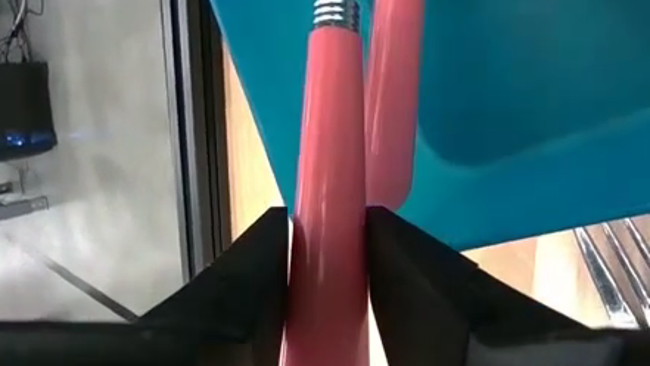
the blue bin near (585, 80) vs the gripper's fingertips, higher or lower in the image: higher
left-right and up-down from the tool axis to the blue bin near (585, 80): right 7.4 cm and up 2.7 cm
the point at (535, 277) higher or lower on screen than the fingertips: lower
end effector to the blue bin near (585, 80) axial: 3.1 cm
